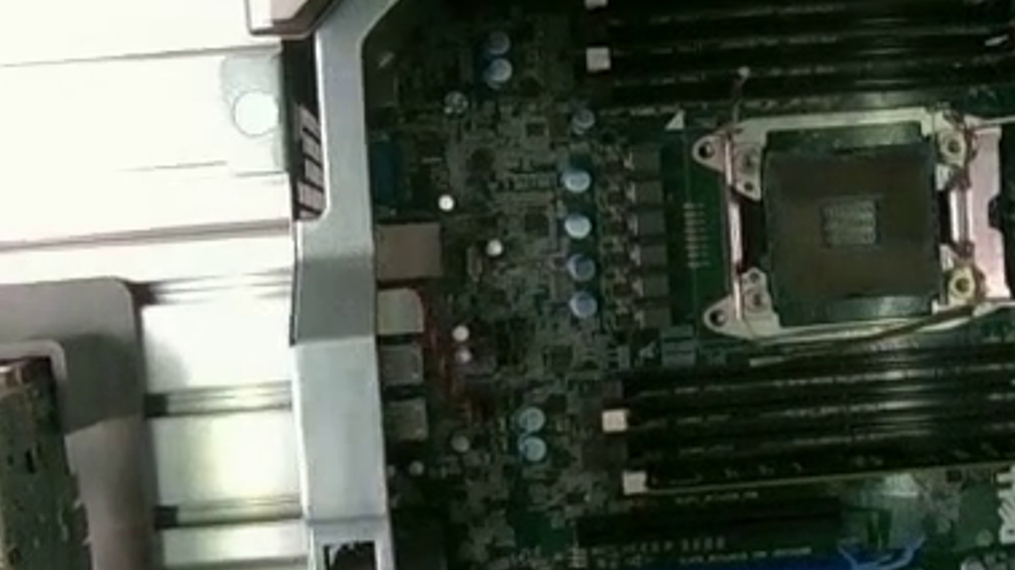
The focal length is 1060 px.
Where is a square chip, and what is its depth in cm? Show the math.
Position in the image: (852, 212)
Opposite edges: (771, 227), (939, 220)
Span in the image = √((939 − 771)² + (227 − 220)²) = 168 px
Real span ≈ 5.7 cm
Distance from the camera = focal length × real span ÷ span in the image = 1060 × 5.7 ÷ 168 = 36.0 cm
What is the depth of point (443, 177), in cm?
35.1
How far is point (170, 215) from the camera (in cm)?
37.0
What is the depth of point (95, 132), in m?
0.368
